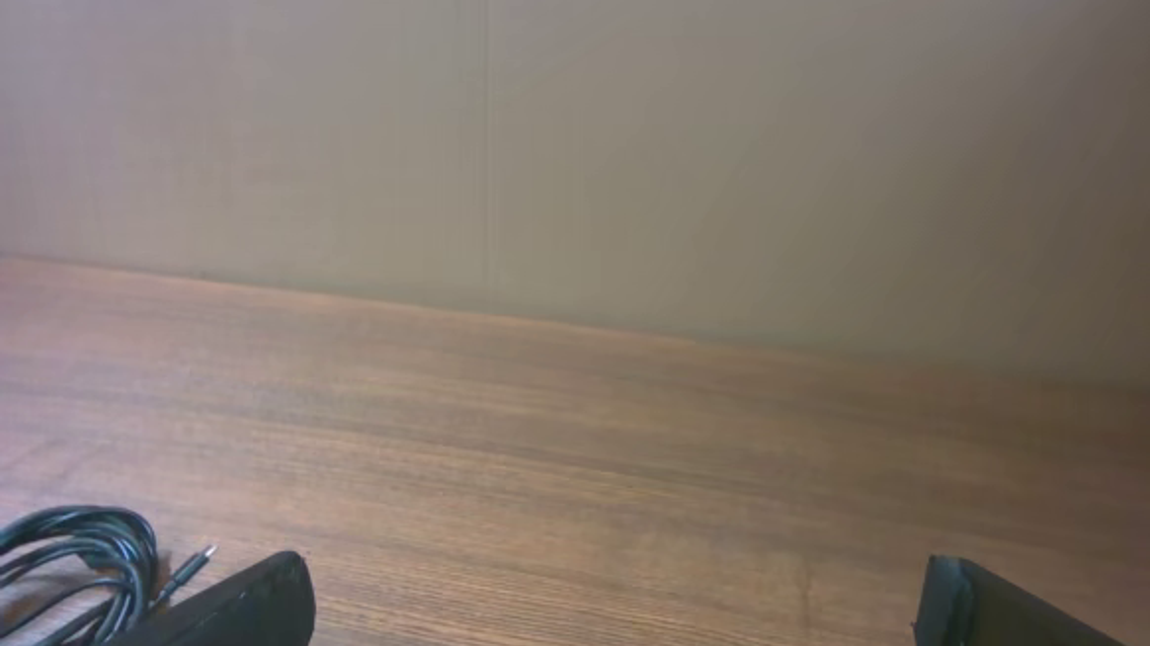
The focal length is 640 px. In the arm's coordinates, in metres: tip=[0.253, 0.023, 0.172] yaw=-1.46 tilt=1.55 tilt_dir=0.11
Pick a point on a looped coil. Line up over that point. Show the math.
Looped coil: pixel (70, 562)
Spot straight below the gripper: below the image
Gap right in the image ≈ -0.271 m
Gap up in the image ≈ 0.173 m
Image right, in the arm's axes = (cos(yaw), sin(yaw)) = (cos(-1.46), sin(-1.46)) = (0.111, -0.994)
Image up, in the arm's axes = (-sin(yaw), cos(yaw)) = (0.994, 0.111)
Move = gap right * image right + gap up * image up = -0.271 * (0.111, -0.994) + 0.173 * (0.994, 0.111) = (0.142, 0.289) m
Target = tip + move = (0.253, 0.023) + (0.142, 0.289) = (0.395, 0.312) m
Distance to move = sqrt(0.142^2 + 0.289^2) = 0.322 m
Already lined up (within 0.02 m)? 0.322 >= 0.02, so no
